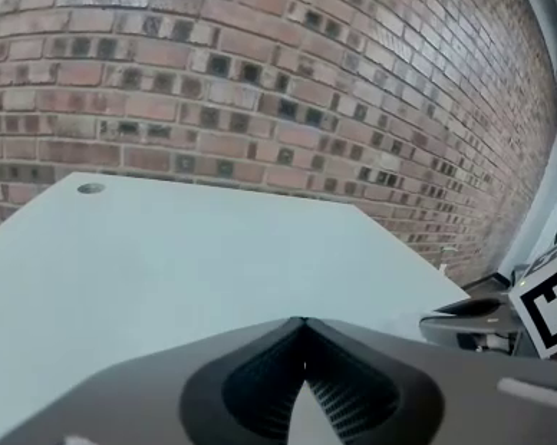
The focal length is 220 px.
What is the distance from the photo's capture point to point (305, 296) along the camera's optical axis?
26.6 centimetres

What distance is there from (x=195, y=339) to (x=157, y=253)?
14.0 cm

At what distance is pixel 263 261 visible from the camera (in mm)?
313

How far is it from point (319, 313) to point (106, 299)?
0.232 m

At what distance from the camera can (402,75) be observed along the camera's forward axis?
52.9 centimetres

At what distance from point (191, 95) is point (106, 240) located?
35.5 cm

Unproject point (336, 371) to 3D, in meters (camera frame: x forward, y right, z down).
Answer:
(0.079, 0.023, 0.063)

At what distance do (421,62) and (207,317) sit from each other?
2.904 feet

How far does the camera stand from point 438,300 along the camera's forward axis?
302 millimetres

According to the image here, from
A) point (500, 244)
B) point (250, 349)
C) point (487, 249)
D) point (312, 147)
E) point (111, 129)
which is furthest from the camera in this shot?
point (500, 244)

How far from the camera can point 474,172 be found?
86.7 cm

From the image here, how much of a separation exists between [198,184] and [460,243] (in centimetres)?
154.7

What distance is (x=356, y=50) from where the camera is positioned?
0.465 meters

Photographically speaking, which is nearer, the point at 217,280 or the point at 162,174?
the point at 217,280

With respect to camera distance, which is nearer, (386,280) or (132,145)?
(386,280)

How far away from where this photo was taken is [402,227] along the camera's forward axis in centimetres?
85.8

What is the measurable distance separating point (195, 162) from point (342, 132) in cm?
41.0

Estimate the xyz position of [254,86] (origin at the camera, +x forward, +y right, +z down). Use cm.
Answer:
(45.8, -6.1, -32.0)

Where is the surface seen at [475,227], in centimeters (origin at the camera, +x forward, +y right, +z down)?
(114.4, 135.2, 5.1)

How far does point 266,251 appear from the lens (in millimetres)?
336

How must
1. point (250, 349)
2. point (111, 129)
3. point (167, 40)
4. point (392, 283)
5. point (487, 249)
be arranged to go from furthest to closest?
1. point (487, 249)
2. point (111, 129)
3. point (167, 40)
4. point (392, 283)
5. point (250, 349)

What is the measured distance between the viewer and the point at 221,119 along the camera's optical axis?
18.76 inches

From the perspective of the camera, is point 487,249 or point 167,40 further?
point 487,249
